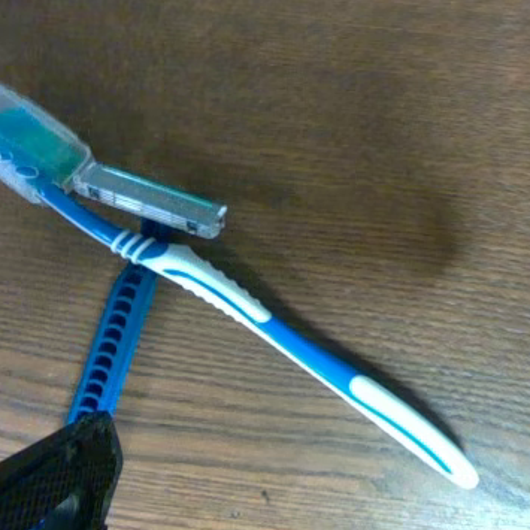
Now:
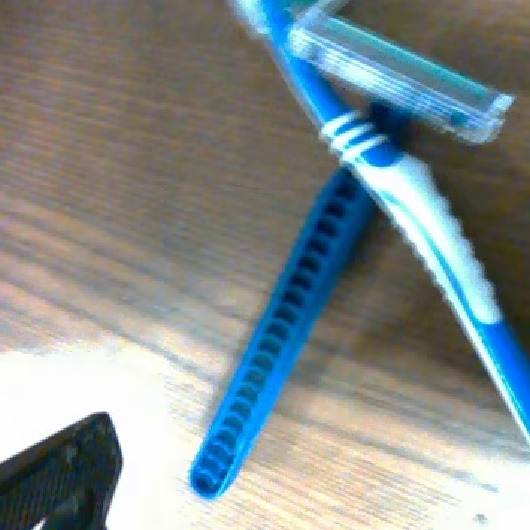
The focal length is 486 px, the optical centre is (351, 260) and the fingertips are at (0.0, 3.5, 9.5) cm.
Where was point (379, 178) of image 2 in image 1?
[158, 263]
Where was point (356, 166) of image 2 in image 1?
[139, 261]
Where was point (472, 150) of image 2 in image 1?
[210, 243]
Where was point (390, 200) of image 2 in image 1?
[170, 274]
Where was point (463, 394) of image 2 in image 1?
[239, 407]
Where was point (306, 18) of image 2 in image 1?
[86, 170]
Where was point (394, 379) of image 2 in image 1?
[189, 407]
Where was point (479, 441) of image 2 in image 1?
[255, 439]
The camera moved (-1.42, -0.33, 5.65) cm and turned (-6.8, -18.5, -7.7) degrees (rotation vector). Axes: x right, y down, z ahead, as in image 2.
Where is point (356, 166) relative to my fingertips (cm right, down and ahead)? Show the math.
Match in image 1: (139, 261)
Lens distortion: small
Corrected for the turn = (139, 261) rotated by (6.8, 18.5, 7.7) degrees = (312, 189)
Shift in x = 312 - 356 = -44 px
Pixels from centre = 312 - 351 = -39 px
Depth = (focal length * move right - pixels from centre * move ahead) / shift = (486 * (-1.42) - (-39) * 5.65) / (-44) = (-690.12 - (-220.35)) / (-44) = -469.77 / (-44) = 10.7 cm
Right of the camera = (x - centre x) * depth / focal length = (356 - 351) * 10.7 / 486 = 0.1 cm
Down from the camera = (y - centre y) * depth / focal length = (166 - 260) * 10.7 / 486 = -2.1 cm
From the fingertips = (right, down, depth) - fingertips = (0.1, -2.1, 10.7) - (0.0, 3.5, 9.5) = (0.1, -5.6, 1.2) cm
Between the fingers? no
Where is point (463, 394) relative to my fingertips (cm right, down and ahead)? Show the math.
Match in image 1: (239, 407)
Lens distortion: small
Corrected for the turn = (239, 407) rotated by (6.8, 18.5, 7.7) degrees = (385, 338)
Shift in x = 385 - 463 = -78 px
Pixels from centre = 385 - 351 = 34 px
Depth = (focal length * move right - pixels from centre * move ahead) / shift = (486 * (-1.42) - 34 * 5.65) / (-78) = (-690.12 - 192.1) / (-78) = -882.22 / (-78) = 11.3 cm
Right of the camera = (x - centre x) * depth / focal length = (463 - 351) * 11.3 / 486 = 2.6 cm
Down from the camera = (y - centre y) * depth / focal length = (394 - 260) * 11.3 / 486 = 3.1 cm
From the fingertips = (right, down, depth) - fingertips = (2.6, 3.1, 11.3) - (0.0, 3.5, 9.5) = (2.6, -0.4, 1.8) cm
Between the fingers? no
